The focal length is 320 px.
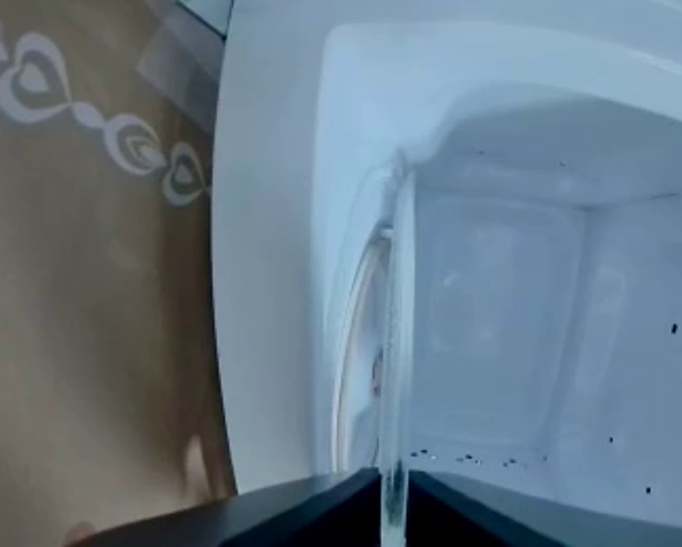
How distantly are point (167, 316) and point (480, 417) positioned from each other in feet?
1.08

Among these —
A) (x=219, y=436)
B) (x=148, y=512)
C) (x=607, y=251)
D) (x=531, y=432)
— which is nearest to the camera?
(x=148, y=512)

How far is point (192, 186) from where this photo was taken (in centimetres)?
10.0

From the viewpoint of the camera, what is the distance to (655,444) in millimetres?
130

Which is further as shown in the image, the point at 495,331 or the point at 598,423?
the point at 495,331

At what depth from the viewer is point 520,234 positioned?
0.29 metres

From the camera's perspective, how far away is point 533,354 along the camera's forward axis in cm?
28.8

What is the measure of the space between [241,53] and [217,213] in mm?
40

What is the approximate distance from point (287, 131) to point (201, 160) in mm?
44

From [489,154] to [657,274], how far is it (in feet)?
0.49

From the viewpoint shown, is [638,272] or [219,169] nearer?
[219,169]

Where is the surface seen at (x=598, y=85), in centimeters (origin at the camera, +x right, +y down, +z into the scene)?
(6.6, -5.4, 6.5)

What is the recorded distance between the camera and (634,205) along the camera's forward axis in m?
0.18

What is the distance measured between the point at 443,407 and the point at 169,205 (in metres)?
0.33

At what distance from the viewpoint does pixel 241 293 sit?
81mm

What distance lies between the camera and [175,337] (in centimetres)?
9.5

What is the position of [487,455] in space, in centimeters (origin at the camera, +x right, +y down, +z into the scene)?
(15.6, 19.7, 28.6)

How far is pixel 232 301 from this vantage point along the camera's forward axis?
82mm

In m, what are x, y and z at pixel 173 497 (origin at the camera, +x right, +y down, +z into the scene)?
(-0.059, 0.072, 0.087)

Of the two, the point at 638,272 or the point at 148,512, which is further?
the point at 638,272

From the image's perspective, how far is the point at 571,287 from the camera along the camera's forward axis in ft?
0.88

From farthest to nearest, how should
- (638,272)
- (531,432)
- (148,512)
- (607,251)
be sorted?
(531,432) → (607,251) → (638,272) → (148,512)

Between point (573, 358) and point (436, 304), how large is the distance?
0.15m
